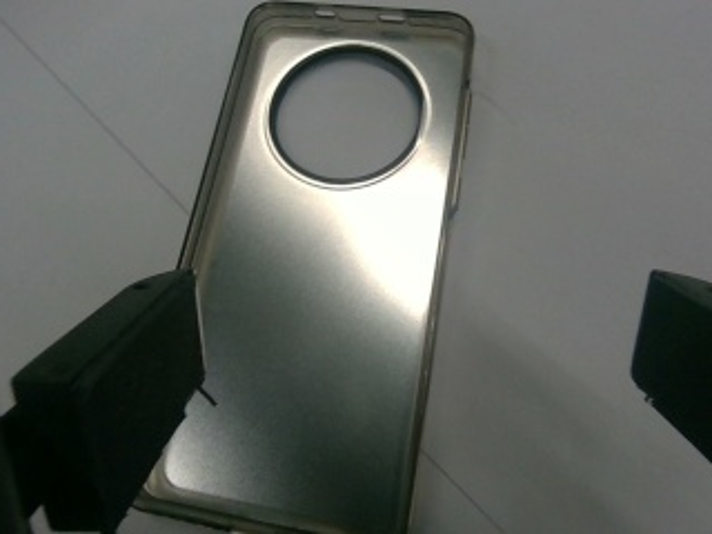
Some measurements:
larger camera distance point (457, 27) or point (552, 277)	point (457, 27)
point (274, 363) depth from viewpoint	0.147 m
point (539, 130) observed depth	0.158 m
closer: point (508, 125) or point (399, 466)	point (399, 466)
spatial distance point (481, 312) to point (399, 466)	0.050 m
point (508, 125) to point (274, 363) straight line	0.108 m
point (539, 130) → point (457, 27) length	0.050 m
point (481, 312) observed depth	0.143 m
